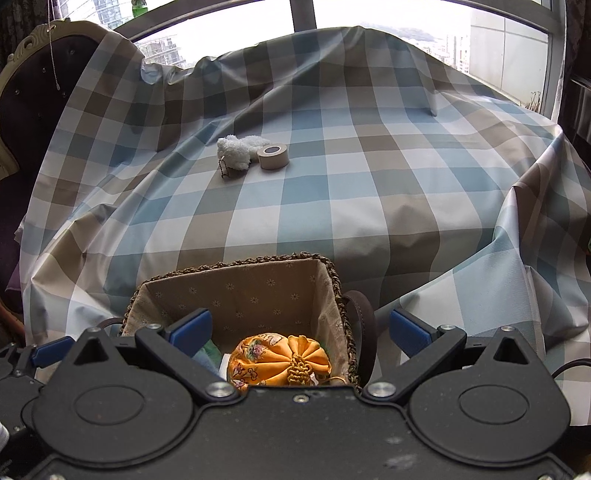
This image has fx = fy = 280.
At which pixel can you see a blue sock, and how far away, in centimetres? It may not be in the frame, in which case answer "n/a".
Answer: n/a
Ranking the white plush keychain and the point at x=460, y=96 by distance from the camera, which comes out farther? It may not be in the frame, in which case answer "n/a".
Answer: The farther one is the point at x=460, y=96.
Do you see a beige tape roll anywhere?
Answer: yep
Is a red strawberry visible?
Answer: nope
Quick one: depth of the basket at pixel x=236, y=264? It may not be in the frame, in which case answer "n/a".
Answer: That's 28.6 cm.
